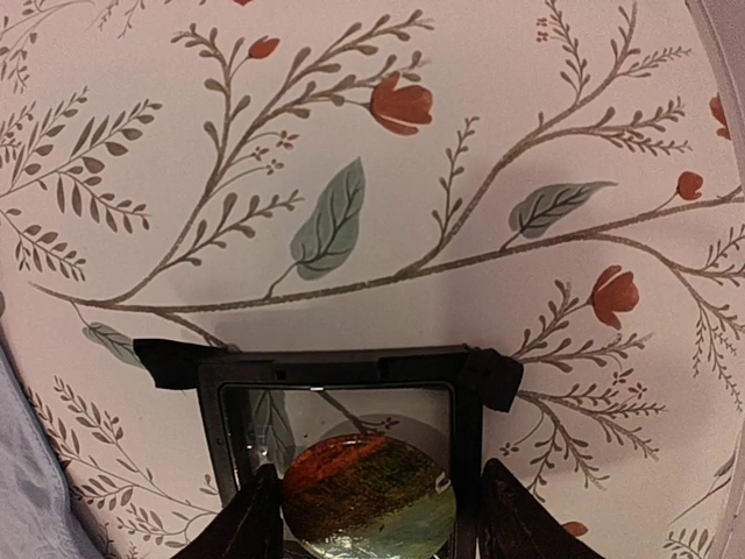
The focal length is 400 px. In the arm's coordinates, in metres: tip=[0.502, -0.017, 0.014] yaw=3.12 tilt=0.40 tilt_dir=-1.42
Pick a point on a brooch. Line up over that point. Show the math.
Brooch: pixel (367, 495)
Where the gripper would land: (379, 480)
Gap right in the image ≈ -0.001 m
Gap up in the image ≈ 0.004 m
Image right, in the arm's axes = (cos(yaw), sin(yaw)) = (cos(3.12), sin(3.12)) = (-1.000, 0.022)
Image up, in the arm's axes = (-sin(yaw), cos(yaw)) = (-0.022, -1.000)
Move = gap right × image right + gap up × image up = -0.001 × (-1.000, 0.022) + 0.004 × (-0.022, -1.000) = (0.001, -0.004) m
New position = tip + move = (0.502, -0.017) + (0.001, -0.004) = (0.503, -0.021) m
Length of the move = √(0.001² + (-0.004)²) = 0.004 m
Lined up before moving (within 0.02 m)? 0.004 < 0.02, so yes
